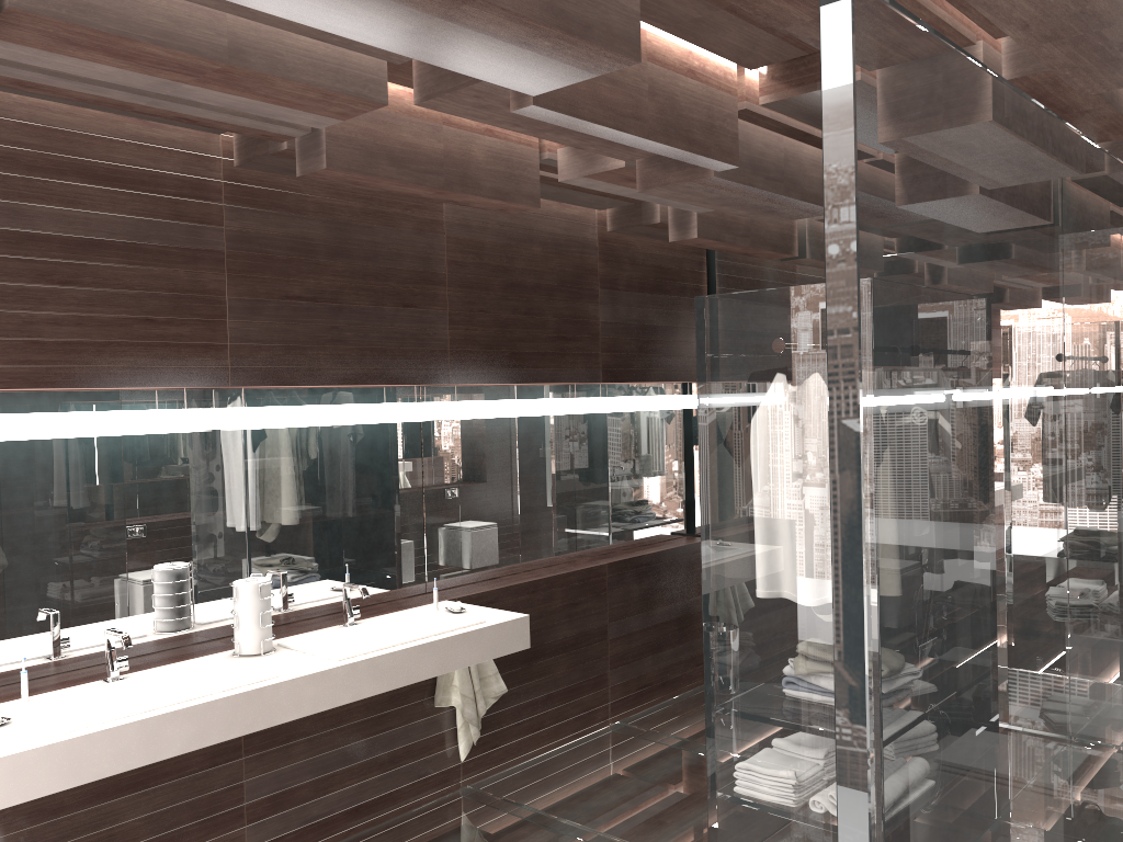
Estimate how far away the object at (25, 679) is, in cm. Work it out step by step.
Edges: (24, 656), (24, 701)
Actual span ≈ 13.3 cm
Span in pixels = 701 - 656 = 45 px
Focal length ≈ 970 px
Depth = focal length · actual span / span in pixels = 970 · 13.3 / 45 = 286.7 cm
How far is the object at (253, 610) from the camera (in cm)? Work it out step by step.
Edges: (252, 575), (254, 655)
Actual span ≈ 27.6 cm
Span in pixels = √((254 - 252)² + (655 - 575)²) = 80 px
Depth = focal length · actual span / span in pixels = 970 · 27.6 / 80 = 334.6 cm
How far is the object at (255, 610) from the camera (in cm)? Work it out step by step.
Edges: (251, 575), (254, 655)
Actual span ≈ 27.5 cm
Span in pixels = √((254 - 251)² + (655 - 575)²) = 80 px
Depth = focal length · actual span / span in pixels = 970 · 27.5 / 80 = 333.4 cm
